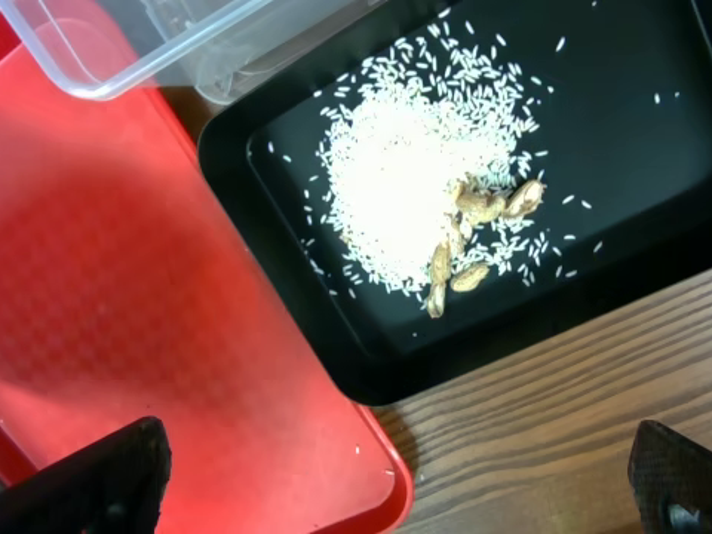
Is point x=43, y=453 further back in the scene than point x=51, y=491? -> yes
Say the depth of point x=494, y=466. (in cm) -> 32.8
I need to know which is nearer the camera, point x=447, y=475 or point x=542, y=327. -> point x=542, y=327
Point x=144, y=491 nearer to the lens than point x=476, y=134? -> yes
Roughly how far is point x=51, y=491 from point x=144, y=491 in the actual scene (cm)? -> 2.4
